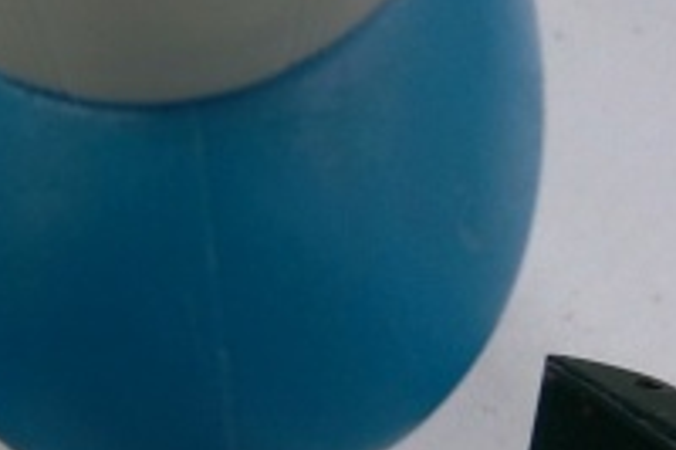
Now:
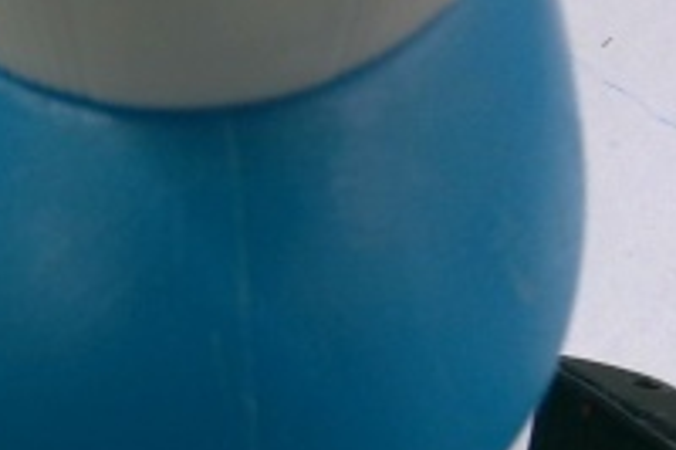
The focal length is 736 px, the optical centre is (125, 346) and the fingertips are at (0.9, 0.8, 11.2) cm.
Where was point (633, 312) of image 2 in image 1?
[644, 208]
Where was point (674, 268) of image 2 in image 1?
out of view
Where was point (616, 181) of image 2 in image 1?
[638, 68]
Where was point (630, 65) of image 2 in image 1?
out of view
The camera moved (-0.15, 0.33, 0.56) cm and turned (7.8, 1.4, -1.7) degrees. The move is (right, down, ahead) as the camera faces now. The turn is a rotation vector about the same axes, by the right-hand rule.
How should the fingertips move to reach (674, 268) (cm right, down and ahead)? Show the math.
Match in image 1: out of view, so can't triangulate
Estimated depth ≈ 20.8 cm
Right of the camera ≈ 15.7 cm
Down from the camera ≈ -2.2 cm
Offset = (right, down, depth) − fingertips = (15.7, -2.2, 20.8) − (0.9, 0.8, 11.2) = (14.8, -3.0, 9.6) cm
Between the fingers? no
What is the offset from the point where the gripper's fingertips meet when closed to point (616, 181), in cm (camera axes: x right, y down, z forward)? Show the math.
Match in image 1: (638, 68)
Lens distortion: small
Without the rotation = (638, 68) rotated by (-7.8, -1.4, 1.7) degrees = (599, 195)
Shift in x = 599 − 616 = -17 px
Pixels from centre = 599 − 125 = 474 px
Depth = (focal length × move right − pixels from centre × move ahead) ÷ shift = (736 × (-0.15) − 474 × 0.56) ÷ (-17) = (-110.4 − 265.44) ÷ (-17) = -375.84 ÷ (-17) = 22.1 cm
Right of the camera ≈ 14.9 cm
Down from the camera ≈ -5.0 cm
Offset = (right, down, depth) − fingertips = (14.9, -5.0, 22.1) − (0.9, 0.8, 11.2) = (14.0, -5.8, 10.9) cm
Between the fingers? no
